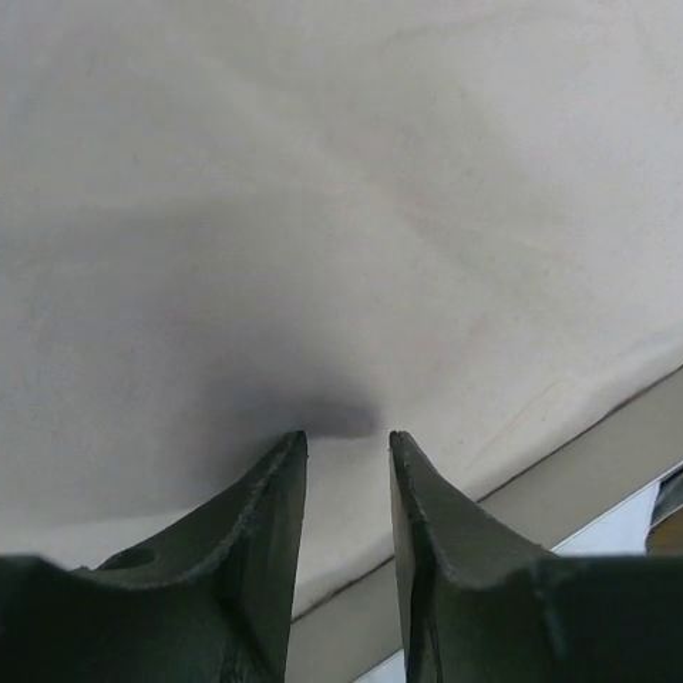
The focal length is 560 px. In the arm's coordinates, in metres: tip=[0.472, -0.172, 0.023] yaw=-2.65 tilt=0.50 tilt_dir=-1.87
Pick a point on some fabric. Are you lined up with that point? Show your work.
Fabric: pixel (216, 226)
Spot straight below the gripper: (346, 434)
Error right in the image ≈ -0.028 m
Error up in the image ≈ 0.060 m
Image right, in the arm's axes = (cos(yaw), sin(yaw)) = (cos(-2.65), sin(-2.65)) = (-0.882, -0.472)
Image up, in the arm's axes = (-sin(yaw), cos(yaw)) = (0.472, -0.882)
Move = error right · image right + error up · image up = -0.028 · (-0.882, -0.472) + 0.060 · (0.472, -0.882) = (0.053, -0.040) m
Target = tip + move = (0.472, -0.172) + (0.053, -0.040) = (0.525, -0.212) m
Distance to move = √(0.053² + (-0.040)²) = 0.066 m
Lined up (within 0.02 m)? 0.066 ≥ 0.02, so no
